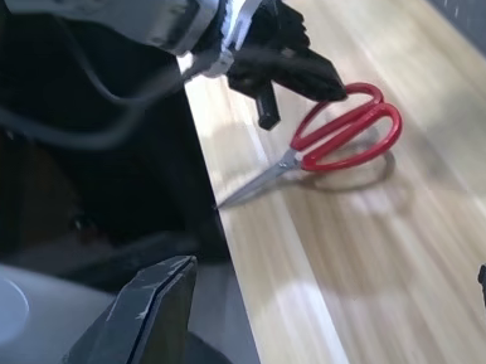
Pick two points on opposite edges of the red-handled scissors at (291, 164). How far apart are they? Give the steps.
Physical size ≈ 15.1 cm
Edges: (229, 204), (389, 104)
Size in pixels = √((389 - 229)² + (204 - 104)²) = 189 px
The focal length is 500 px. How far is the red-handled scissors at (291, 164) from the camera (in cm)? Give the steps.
Depth = focal length × physical size / size in pixels = 500 × 15.1 / 189 = 39.9 cm
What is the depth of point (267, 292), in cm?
35.2
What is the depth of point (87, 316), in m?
0.35
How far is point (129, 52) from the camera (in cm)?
68.9
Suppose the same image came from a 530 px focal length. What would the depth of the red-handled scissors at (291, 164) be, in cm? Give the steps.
Depth = focal length × physical size / size in pixels = 530 × 15.1 / 189 = 42.3 cm
